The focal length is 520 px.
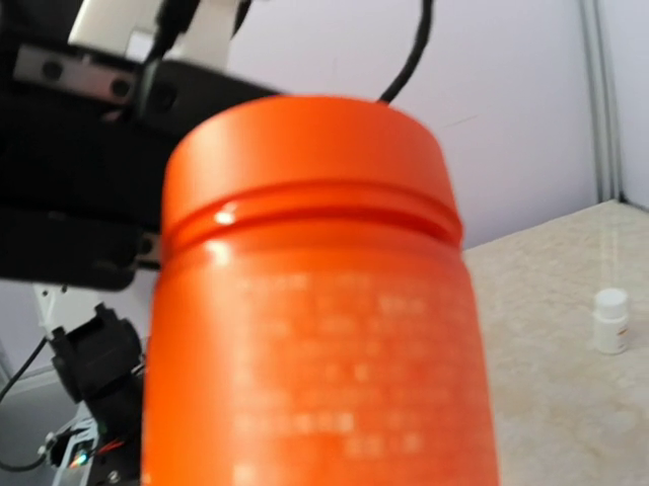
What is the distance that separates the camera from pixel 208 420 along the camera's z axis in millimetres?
55

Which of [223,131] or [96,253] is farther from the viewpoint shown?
[96,253]

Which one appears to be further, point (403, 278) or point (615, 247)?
point (615, 247)

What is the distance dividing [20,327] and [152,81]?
0.720 meters

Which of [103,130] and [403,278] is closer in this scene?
[403,278]

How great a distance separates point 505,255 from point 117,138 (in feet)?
2.143

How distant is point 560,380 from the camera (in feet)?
1.482

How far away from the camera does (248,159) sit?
0.068m

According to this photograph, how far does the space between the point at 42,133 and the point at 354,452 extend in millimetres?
118

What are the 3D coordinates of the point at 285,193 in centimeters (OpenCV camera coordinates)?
(-0.4, -0.6, 6.5)

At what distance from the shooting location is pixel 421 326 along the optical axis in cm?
6.0

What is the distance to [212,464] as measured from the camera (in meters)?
0.053

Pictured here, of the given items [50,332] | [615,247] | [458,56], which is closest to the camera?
[50,332]

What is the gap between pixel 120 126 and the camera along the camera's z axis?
13.2 cm

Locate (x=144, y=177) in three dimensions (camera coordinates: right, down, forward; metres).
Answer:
(-0.048, -0.018, 0.137)

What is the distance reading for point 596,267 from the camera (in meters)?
0.606

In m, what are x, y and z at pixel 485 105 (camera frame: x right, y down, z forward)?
(0.248, -0.206, 0.740)

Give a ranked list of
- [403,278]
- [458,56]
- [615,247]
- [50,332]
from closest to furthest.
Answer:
[403,278]
[50,332]
[615,247]
[458,56]

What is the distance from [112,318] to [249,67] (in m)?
0.369

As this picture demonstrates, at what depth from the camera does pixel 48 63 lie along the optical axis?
0.123m

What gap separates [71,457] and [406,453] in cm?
60.2

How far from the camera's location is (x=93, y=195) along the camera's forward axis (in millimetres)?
132

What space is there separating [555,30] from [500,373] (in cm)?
54.6
